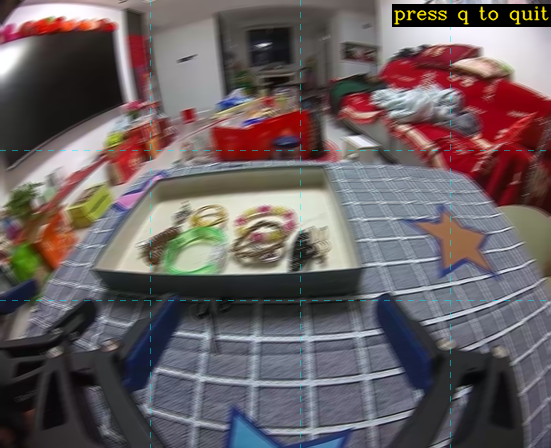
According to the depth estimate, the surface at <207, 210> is 323 mm from the camera.
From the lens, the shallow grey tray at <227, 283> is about 192 mm away.
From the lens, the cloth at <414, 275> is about 208 mm away.
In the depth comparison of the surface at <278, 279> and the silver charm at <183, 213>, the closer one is the surface at <278, 279>.
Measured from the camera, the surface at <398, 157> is 1338 mm away.
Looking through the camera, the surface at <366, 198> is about 326 mm away.
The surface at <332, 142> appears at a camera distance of 2162 mm.
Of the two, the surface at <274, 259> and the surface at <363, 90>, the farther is the surface at <363, 90>.
